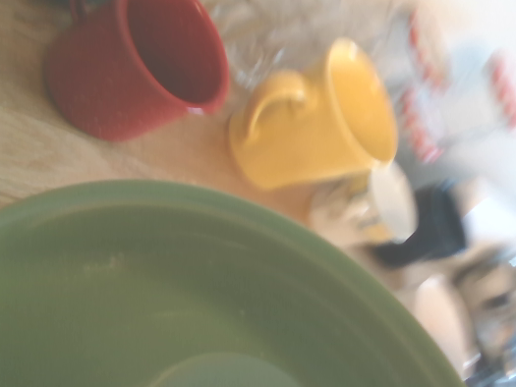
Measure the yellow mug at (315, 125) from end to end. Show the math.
Physical size ≈ 12.6 cm
Opposite edges: (240, 165), (384, 90)
Size in the image = √((384 − 240)² + (165 − 90)²) = 162 px
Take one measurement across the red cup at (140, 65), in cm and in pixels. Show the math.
Physical size ≈ 10.8 cm
Opposite edges: (45, 65), (227, 65)
Size in the image = 227 − 45 = 182 px
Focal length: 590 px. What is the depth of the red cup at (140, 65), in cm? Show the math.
Distance = focal length × physical size ÷ size in the image = 590 × 10.8 ÷ 182 = 35.0 cm
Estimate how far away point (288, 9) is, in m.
0.52
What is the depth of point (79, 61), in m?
0.34
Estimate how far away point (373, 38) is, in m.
0.54
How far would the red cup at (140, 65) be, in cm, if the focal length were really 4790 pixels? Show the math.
Distance = focal length × physical size ÷ size in the image = 4790 × 10.8 ÷ 182 = 284.2 cm
